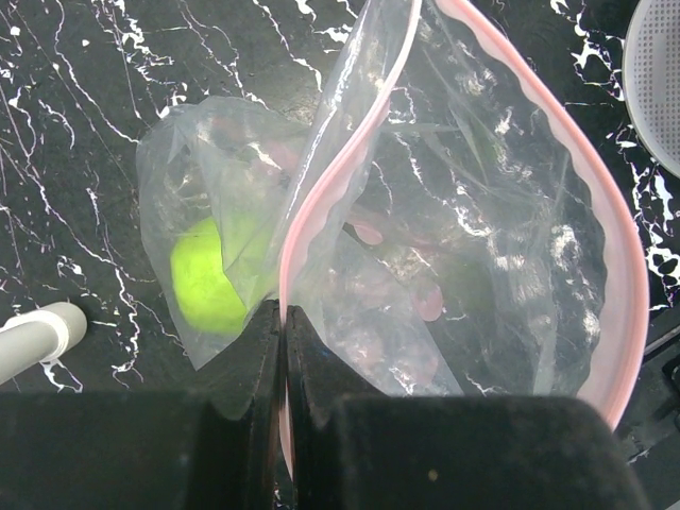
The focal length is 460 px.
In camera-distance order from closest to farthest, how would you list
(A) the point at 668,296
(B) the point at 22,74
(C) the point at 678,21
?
1. (B) the point at 22,74
2. (C) the point at 678,21
3. (A) the point at 668,296

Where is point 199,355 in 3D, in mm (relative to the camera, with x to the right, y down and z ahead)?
(-106, 75, 334)

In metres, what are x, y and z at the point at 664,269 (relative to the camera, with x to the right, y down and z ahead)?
(0.260, 0.012, 0.397)

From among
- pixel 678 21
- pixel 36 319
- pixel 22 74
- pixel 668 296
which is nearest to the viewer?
pixel 36 319

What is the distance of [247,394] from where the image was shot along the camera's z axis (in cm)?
7.4

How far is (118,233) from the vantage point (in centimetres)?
32.1

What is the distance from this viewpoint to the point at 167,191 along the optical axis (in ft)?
1.056

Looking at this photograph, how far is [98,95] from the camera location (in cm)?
31.1

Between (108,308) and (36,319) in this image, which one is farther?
(108,308)

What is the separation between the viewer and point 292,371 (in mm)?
93

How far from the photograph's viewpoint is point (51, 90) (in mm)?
305

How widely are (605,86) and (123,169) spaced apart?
0.370 metres

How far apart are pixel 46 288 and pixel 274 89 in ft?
0.731

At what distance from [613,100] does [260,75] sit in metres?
0.272

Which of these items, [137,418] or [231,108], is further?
[231,108]

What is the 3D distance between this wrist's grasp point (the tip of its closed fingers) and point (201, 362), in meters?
0.216

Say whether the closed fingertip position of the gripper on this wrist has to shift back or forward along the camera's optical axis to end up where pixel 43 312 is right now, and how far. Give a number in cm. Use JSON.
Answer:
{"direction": "forward", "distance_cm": 12.3}

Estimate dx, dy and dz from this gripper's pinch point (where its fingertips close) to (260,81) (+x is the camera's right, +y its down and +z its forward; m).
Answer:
(-0.039, -0.145, 0.182)

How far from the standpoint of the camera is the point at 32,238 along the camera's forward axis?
1.020 feet

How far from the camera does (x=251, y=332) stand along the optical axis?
111mm

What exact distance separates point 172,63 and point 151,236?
0.412ft

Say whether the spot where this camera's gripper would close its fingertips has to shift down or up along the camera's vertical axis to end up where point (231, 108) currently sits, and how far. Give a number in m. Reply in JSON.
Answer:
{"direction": "up", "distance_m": 0.124}

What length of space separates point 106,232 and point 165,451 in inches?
13.07

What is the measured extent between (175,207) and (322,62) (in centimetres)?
15.1

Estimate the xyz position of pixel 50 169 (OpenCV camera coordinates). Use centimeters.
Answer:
(-20.9, -6.2, 30.9)

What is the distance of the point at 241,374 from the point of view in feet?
0.278
